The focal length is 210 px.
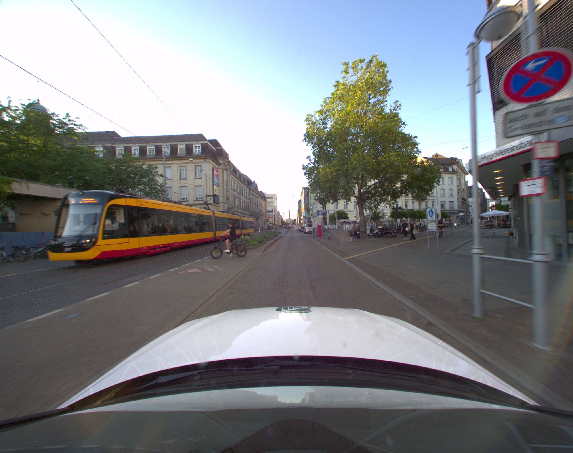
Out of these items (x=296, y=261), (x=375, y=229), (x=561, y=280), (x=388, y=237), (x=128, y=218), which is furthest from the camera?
(x=375, y=229)

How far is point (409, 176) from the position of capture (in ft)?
71.5

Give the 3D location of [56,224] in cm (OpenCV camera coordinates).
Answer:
(-1724, -7, 1579)

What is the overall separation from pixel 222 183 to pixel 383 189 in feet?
125

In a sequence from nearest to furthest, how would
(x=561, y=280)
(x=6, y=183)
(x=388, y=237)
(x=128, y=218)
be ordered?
(x=561, y=280)
(x=128, y=218)
(x=6, y=183)
(x=388, y=237)

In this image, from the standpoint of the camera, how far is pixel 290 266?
27.6ft

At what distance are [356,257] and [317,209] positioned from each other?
53.2 m

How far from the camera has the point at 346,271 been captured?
7.30 meters

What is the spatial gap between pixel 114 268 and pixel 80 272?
100 centimetres

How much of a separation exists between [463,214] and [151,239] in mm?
83347

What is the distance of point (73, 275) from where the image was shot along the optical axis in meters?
7.78

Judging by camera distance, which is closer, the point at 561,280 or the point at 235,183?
the point at 561,280

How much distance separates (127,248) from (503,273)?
14403 millimetres

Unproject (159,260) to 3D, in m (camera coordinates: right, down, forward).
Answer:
(-6.80, 1.78, 11.09)

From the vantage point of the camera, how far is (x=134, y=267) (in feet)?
30.1

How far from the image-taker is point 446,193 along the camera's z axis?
66445 millimetres

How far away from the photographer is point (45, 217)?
1579 cm

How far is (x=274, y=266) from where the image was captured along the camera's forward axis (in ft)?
27.4

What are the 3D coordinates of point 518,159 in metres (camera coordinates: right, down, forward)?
(6.40, -1.82, 6.02)

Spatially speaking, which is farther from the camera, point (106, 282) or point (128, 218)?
point (128, 218)

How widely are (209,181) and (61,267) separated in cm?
3911

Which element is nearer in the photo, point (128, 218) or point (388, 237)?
point (128, 218)

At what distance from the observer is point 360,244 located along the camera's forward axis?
16.6 metres
